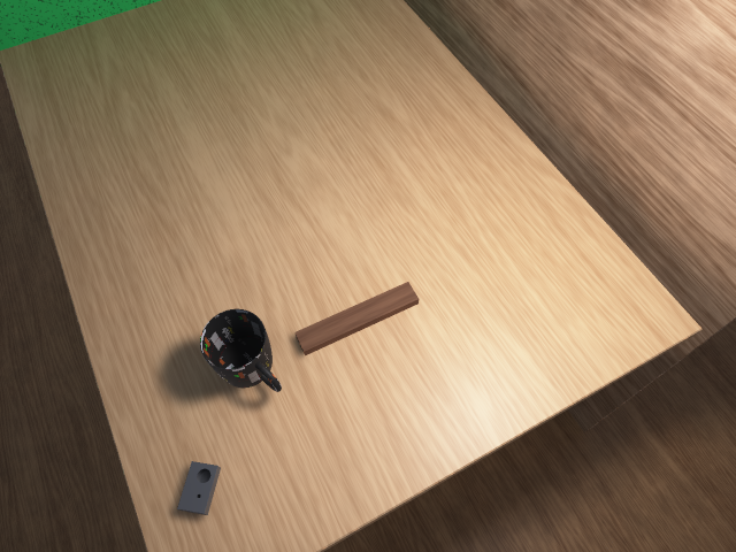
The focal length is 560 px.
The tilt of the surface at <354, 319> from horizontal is 0 deg.
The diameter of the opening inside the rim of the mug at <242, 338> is 8.6 cm.
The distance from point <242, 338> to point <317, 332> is 11.6 cm.
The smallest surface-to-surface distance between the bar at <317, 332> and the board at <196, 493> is 19.3 cm.
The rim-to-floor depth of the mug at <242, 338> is 8.5 cm.
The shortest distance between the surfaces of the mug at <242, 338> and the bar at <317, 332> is 4.1 cm.
